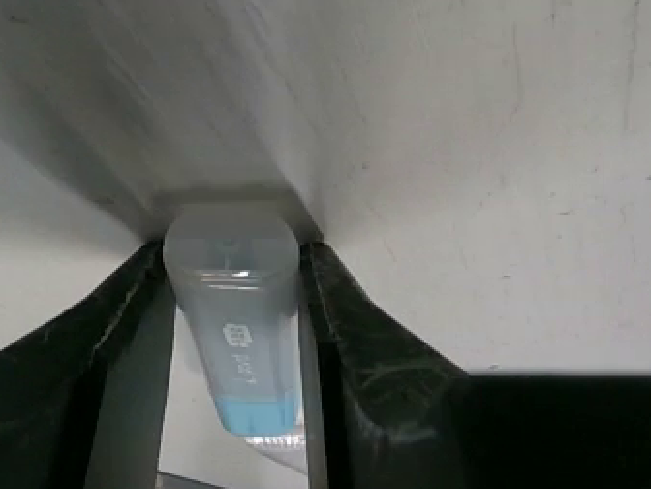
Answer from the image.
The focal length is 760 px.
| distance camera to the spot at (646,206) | 14.4 cm |
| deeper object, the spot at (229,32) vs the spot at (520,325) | The spot at (520,325) |
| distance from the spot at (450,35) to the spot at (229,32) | 2.8 cm |
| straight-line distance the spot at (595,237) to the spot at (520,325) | 5.5 cm |
